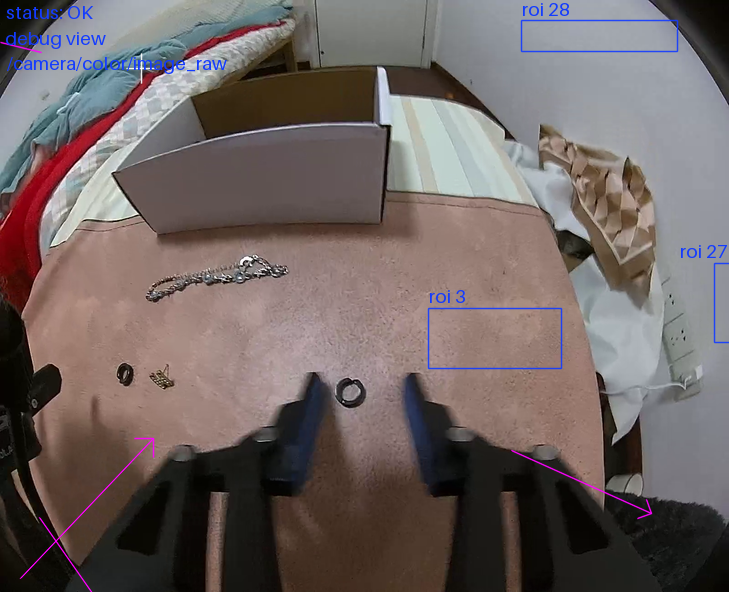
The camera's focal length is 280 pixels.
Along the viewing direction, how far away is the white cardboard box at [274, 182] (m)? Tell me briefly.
I'd say 0.143 metres.
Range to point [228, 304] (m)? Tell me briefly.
It's 0.149 metres away.
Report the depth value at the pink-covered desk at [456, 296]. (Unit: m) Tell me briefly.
Somewhere near 0.151 metres.
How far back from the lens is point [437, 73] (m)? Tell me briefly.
1.536 metres from the camera.
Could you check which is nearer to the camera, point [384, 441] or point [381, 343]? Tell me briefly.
Looks like point [384, 441].
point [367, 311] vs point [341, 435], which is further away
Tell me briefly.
Looks like point [367, 311].
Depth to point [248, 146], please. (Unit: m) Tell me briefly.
0.118 metres, roughly.
